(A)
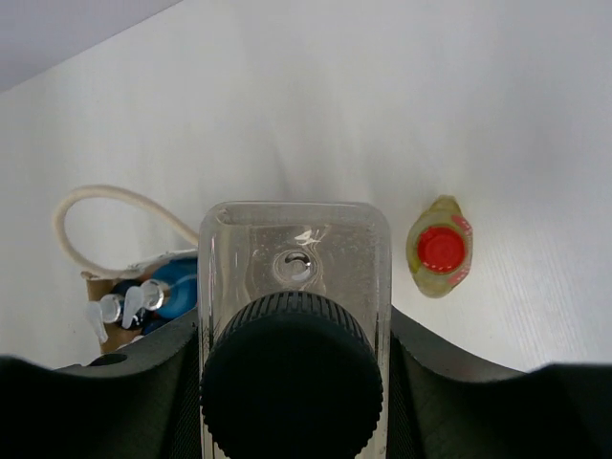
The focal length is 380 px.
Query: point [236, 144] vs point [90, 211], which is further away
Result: I think point [90, 211].
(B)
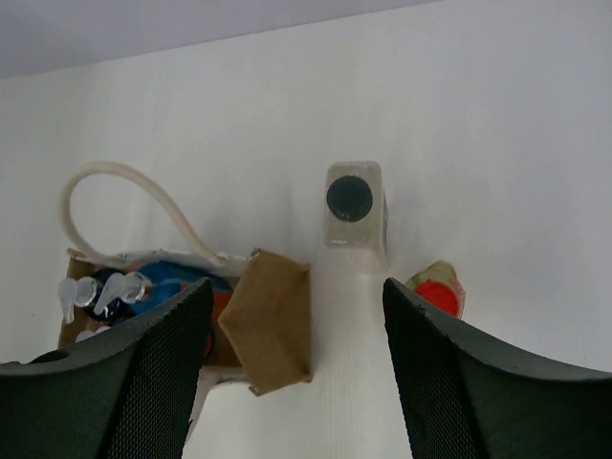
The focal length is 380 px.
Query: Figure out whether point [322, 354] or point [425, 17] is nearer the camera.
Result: Looks like point [322, 354].
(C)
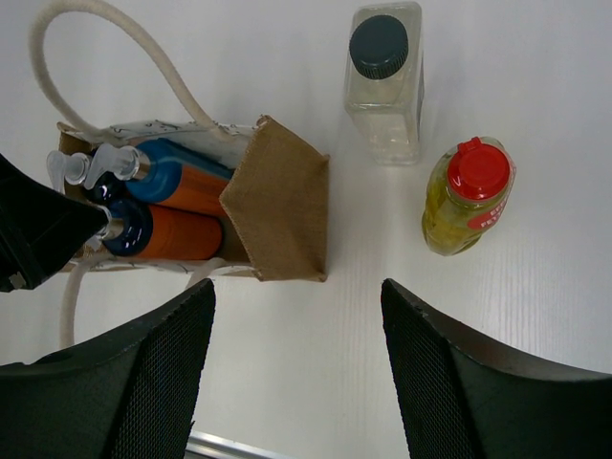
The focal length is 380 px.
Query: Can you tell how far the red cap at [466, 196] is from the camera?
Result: About 19.1 cm.
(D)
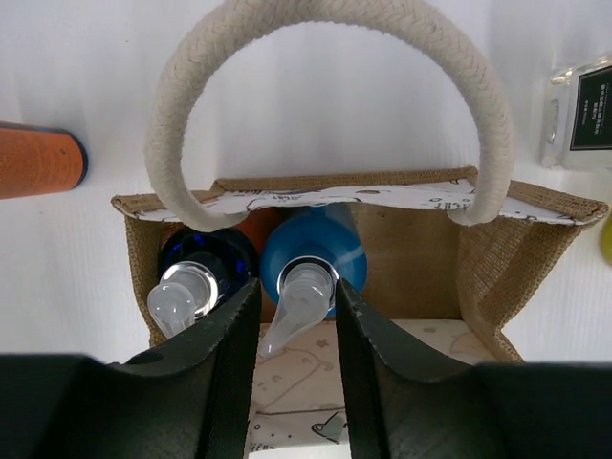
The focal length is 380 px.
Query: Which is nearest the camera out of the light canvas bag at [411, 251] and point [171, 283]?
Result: Point [171, 283] is closer.
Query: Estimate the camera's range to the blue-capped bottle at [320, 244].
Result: The blue-capped bottle at [320, 244] sits about 18.3 cm away.
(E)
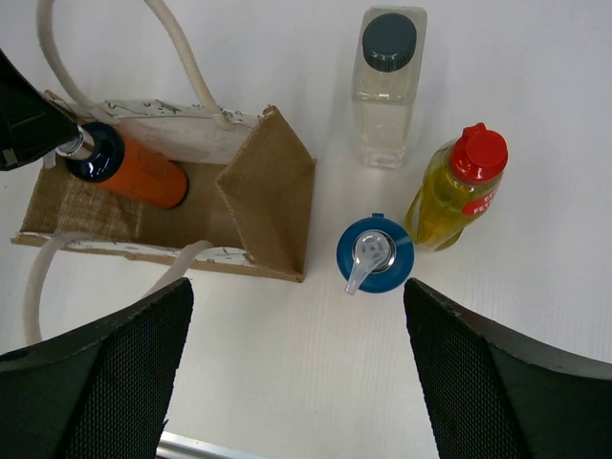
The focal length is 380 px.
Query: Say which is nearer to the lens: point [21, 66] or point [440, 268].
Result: point [440, 268]
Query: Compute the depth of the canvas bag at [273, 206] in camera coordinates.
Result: Around 36.2 cm.
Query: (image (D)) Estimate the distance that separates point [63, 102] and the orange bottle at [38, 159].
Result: Close to 7.8 cm.
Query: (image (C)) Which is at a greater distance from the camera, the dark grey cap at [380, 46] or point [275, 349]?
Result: My answer is point [275, 349].
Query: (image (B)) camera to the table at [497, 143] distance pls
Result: Depth: 44.8 cm.
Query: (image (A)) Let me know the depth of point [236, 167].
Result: 50.8 cm, roughly.
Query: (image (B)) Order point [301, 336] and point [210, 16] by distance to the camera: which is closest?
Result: point [301, 336]
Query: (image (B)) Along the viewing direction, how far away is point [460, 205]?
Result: Looks like 44.2 cm.
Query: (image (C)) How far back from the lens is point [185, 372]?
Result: Close to 10.9 cm.
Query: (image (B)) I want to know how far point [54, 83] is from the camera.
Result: That's 68.1 cm.
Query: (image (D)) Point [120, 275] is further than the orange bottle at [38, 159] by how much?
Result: The gap is 7.6 cm.
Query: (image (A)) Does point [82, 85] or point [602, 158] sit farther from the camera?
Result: Probably point [82, 85].
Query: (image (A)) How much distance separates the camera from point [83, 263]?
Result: It's about 33.7 cm away.
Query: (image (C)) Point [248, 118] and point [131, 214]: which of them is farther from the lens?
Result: Point [248, 118], it's more distant.
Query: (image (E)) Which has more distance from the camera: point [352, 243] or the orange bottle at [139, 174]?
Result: I'd go with the orange bottle at [139, 174].
